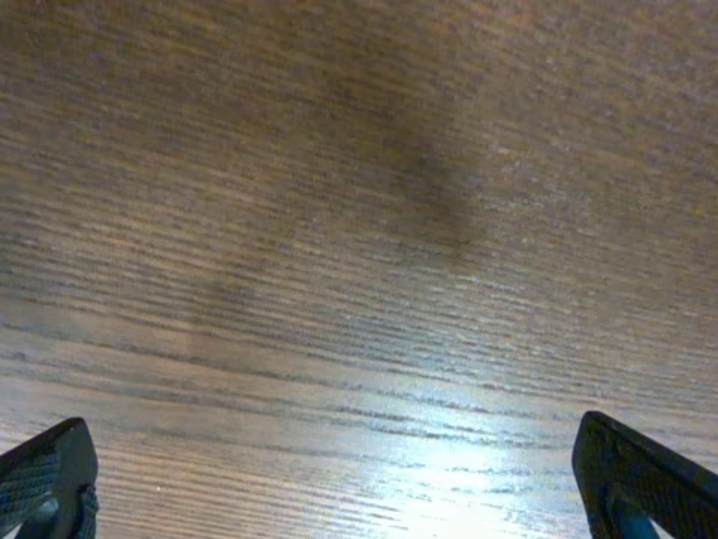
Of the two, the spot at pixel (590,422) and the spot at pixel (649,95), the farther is the spot at pixel (649,95).
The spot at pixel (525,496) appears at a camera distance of 14.3 centimetres.
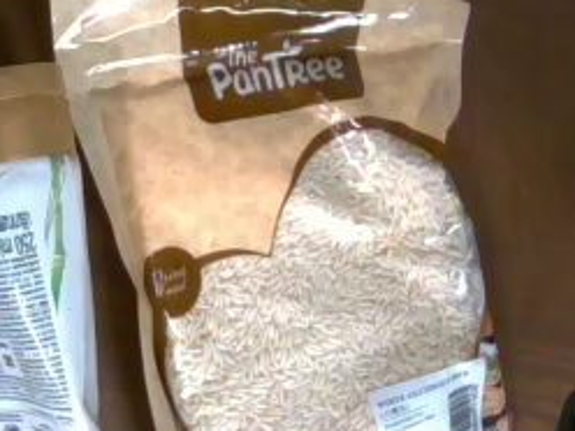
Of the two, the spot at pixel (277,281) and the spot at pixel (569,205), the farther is the spot at pixel (569,205).
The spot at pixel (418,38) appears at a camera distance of 29.5 centimetres.
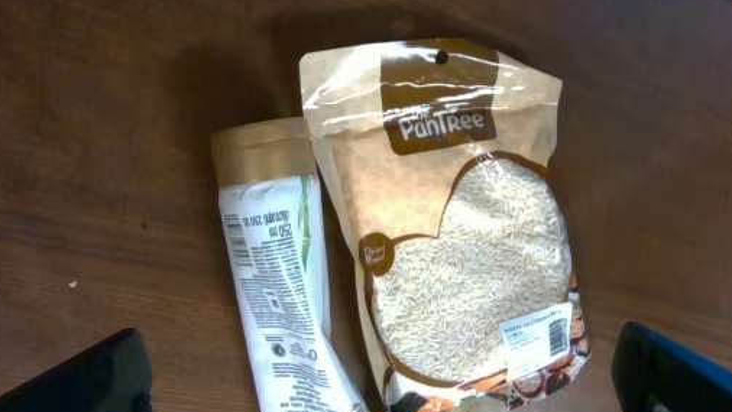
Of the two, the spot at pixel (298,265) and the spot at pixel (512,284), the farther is the spot at pixel (512,284).
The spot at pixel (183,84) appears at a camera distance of 24.6 centimetres.
